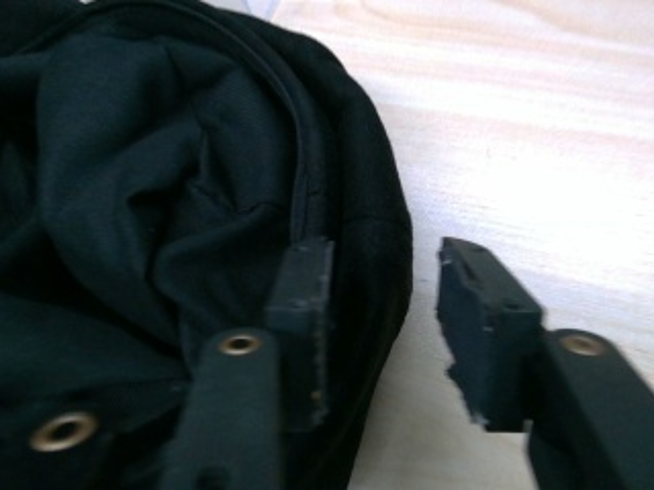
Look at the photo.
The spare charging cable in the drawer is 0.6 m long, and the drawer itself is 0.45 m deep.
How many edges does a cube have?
Twelve edges
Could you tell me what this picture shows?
A dark gripper with two jaws is positioned at the edge of a crumpled black fabric item lying on a pale wood-grain surface.
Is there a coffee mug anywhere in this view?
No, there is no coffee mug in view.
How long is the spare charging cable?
0.6 m
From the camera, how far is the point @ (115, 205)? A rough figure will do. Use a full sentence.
Along the camera's viewing axis, the point @ (115, 205) is 5 inches out.
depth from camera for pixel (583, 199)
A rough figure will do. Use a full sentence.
The z-distance from the camera to pixel (583, 199) is 6 inches.
